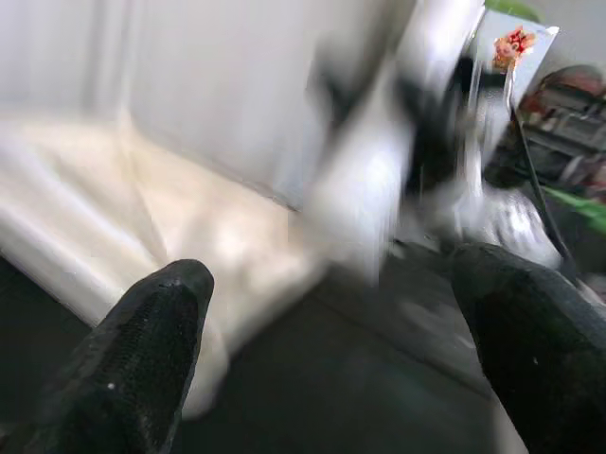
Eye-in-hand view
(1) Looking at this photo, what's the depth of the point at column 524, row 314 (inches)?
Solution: 2.8 inches
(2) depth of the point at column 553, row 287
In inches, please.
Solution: 2.7 inches
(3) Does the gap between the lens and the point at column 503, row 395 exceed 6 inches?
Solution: Nope
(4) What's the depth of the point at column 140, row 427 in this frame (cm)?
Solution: 6.2 centimetres
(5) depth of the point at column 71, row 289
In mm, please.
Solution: 331 millimetres
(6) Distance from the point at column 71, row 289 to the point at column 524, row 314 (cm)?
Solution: 35.8 centimetres
